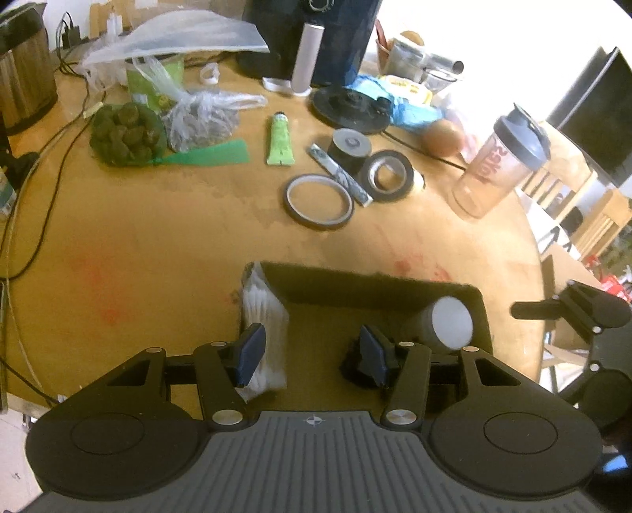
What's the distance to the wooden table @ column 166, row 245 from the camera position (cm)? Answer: 26.0 centimeters
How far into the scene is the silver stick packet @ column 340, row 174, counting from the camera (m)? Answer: 0.359 meters
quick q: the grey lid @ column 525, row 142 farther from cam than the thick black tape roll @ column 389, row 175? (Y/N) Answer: N
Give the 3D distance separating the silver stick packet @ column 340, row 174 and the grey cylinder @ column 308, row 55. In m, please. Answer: 0.204 meters
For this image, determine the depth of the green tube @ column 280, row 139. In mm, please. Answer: 356 millimeters
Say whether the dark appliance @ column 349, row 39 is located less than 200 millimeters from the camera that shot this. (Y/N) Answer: N
